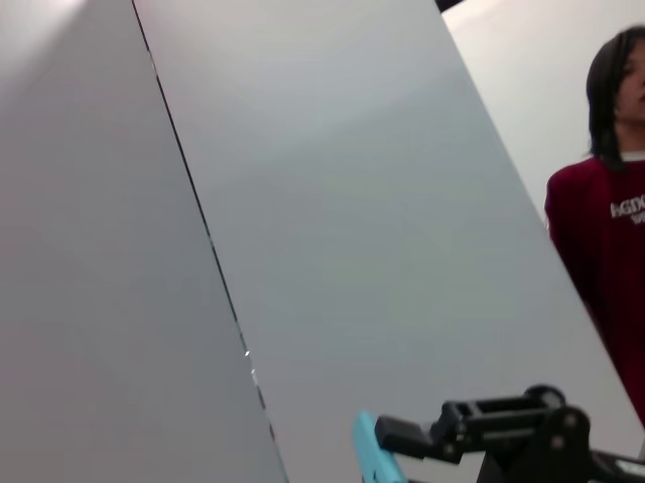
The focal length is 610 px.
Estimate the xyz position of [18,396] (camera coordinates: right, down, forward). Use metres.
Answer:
(-0.241, 0.125, 0.504)

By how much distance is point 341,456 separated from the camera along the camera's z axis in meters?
0.743

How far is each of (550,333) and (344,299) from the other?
9.65 inches

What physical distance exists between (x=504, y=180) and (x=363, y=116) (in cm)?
21.1

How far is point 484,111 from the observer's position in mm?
784

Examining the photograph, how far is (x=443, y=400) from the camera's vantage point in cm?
71.2

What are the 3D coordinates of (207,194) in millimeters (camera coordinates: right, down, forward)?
(-158, -72, 895)

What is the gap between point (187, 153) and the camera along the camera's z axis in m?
0.923

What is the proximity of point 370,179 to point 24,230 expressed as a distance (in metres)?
0.415

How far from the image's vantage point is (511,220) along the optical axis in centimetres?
72.4

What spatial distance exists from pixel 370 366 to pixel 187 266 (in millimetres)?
284

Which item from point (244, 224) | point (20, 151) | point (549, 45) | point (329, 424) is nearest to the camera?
point (20, 151)

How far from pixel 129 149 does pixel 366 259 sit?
0.353 metres

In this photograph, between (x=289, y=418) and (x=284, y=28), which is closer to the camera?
(x=289, y=418)

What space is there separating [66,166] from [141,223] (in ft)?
0.404

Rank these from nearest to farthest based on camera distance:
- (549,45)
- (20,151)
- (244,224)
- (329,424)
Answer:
(20,151) → (329,424) → (244,224) → (549,45)

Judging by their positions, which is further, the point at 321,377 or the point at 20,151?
the point at 321,377

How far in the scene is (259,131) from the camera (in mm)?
890

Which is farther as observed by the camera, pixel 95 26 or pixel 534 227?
pixel 95 26

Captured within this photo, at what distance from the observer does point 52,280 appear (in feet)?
1.964

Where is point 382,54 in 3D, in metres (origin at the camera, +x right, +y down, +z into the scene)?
(0.092, -0.261, 0.846)

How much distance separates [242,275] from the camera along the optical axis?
84.2 cm

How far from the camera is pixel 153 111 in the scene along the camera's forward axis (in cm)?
92.4
